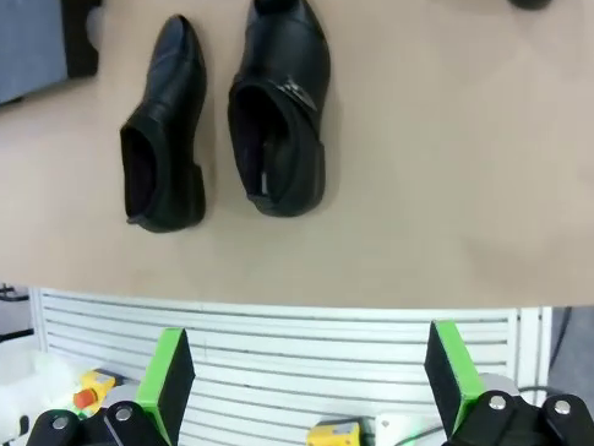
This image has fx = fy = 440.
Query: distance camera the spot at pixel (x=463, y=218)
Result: Approx. 0.423 meters.
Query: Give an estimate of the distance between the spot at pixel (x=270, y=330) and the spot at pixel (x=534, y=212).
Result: Approx. 0.424 meters.
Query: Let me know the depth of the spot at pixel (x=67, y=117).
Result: Approx. 0.641 meters.
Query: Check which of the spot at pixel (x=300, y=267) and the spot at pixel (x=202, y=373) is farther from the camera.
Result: The spot at pixel (x=202, y=373).
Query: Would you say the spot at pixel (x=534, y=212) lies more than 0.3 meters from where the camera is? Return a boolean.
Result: True
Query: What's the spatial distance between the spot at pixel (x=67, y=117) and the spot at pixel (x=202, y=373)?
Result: Approx. 0.483 meters.
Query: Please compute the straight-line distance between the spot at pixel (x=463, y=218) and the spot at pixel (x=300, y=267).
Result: Approx. 0.185 meters.
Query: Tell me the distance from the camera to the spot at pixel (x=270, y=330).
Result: Approx. 0.669 meters.
